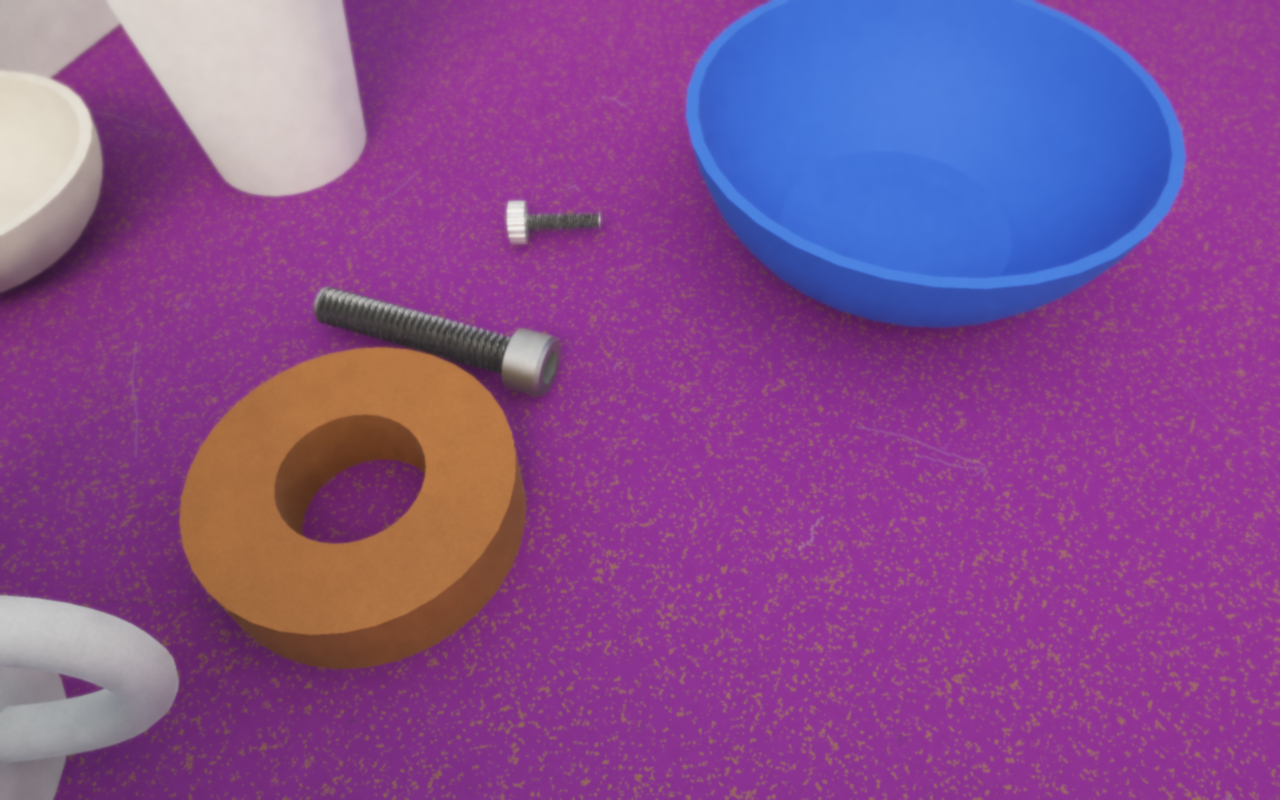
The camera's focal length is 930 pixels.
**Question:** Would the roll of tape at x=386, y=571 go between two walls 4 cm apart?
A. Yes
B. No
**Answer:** B

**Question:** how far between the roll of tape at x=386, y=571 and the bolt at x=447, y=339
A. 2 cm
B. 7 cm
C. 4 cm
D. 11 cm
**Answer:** B

